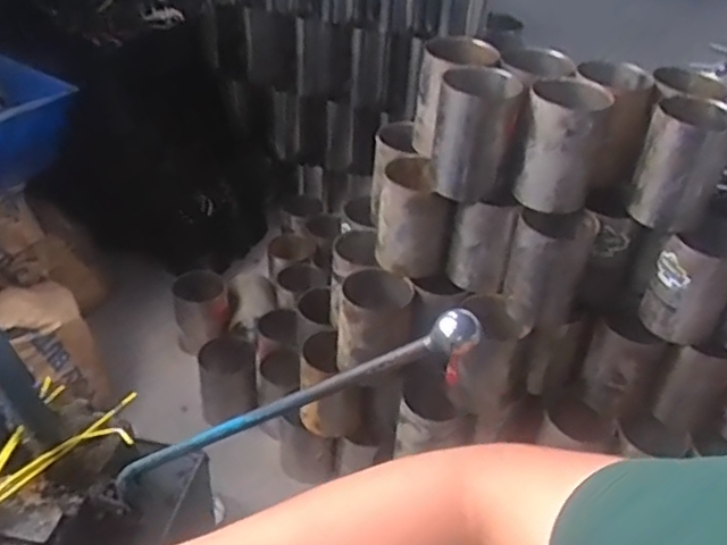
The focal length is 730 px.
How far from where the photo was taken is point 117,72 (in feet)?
4.278

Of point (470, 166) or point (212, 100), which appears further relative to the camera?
point (212, 100)

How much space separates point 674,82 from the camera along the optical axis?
86.0cm

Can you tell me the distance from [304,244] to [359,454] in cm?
51.7

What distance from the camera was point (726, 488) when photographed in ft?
0.969

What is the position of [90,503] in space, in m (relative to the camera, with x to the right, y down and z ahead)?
(-0.257, 0.218, 0.697)

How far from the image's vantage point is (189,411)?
1218 mm

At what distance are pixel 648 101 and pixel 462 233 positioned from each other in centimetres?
26.2

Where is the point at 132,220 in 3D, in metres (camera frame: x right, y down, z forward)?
(-0.446, -0.100, 1.436)

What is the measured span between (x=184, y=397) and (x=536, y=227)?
27.11 inches

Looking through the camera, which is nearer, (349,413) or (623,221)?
(623,221)

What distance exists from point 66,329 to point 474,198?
68.0cm

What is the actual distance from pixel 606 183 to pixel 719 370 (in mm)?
270

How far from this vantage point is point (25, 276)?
1152 mm

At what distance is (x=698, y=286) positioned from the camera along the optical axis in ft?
2.695

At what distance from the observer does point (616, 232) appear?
85.8 centimetres

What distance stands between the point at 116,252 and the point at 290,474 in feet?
2.024

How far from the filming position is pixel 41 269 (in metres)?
1.177

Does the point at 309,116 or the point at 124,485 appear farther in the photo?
the point at 309,116

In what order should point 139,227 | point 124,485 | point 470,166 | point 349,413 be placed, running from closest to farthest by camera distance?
point 124,485 < point 470,166 < point 349,413 < point 139,227

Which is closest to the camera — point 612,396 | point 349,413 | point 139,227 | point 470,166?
point 470,166

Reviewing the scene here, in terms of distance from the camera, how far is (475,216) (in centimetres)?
87.6

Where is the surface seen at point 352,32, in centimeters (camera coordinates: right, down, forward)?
(-2.0, -47.6, 145.3)
